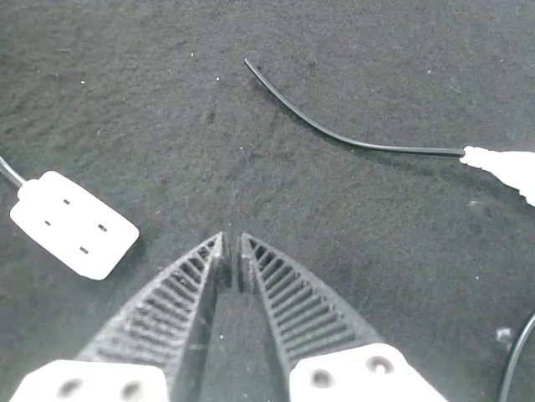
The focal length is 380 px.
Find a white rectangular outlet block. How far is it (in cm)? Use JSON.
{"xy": [76, 223], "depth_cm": 16.4}
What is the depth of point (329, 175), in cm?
19.5
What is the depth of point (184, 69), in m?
0.215
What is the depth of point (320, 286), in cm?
10.1
